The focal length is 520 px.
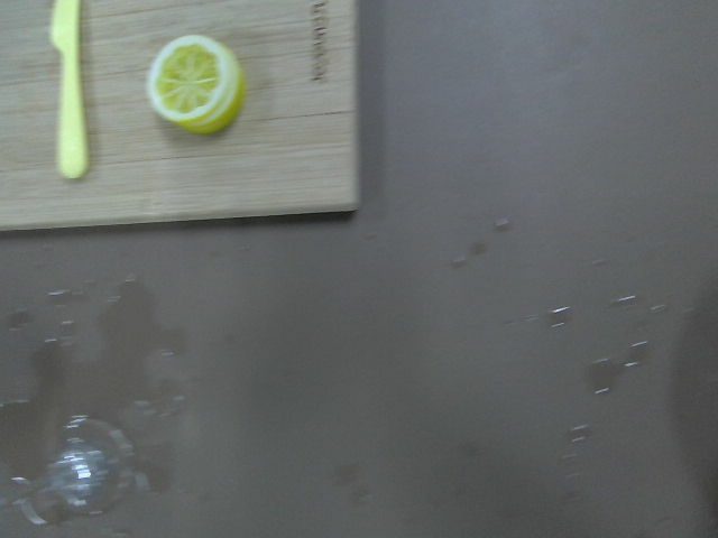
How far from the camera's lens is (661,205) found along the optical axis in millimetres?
324

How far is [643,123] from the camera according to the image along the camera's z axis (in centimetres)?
33.0

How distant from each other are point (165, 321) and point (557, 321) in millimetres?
275

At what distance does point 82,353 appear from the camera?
1.285 ft

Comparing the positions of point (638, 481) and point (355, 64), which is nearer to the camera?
point (638, 481)

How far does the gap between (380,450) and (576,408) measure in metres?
0.13

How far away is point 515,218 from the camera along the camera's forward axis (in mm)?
338

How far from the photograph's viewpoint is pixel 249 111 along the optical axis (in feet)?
1.22

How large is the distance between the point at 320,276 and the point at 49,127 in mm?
239

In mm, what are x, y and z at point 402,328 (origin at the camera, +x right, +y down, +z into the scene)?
(28, 42, 353)

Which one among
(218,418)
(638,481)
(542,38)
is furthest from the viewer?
(218,418)

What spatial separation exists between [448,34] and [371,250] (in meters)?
0.16

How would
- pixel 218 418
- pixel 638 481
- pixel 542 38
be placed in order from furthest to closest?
pixel 218 418, pixel 542 38, pixel 638 481

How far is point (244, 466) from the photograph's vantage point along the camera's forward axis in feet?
1.20

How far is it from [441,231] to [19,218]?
0.32 m

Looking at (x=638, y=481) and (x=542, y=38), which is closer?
(x=638, y=481)

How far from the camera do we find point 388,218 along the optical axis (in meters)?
0.36

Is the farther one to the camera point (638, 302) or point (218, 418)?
point (218, 418)

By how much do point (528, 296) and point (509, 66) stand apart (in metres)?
0.15

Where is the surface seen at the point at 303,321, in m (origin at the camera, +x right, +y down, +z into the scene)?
(-0.040, 0.038, 0.367)

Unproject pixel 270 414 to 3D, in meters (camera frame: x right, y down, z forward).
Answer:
(-0.063, 0.103, 0.365)

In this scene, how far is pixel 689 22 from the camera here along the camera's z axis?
33.2cm

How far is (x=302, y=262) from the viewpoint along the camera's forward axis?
37.1cm
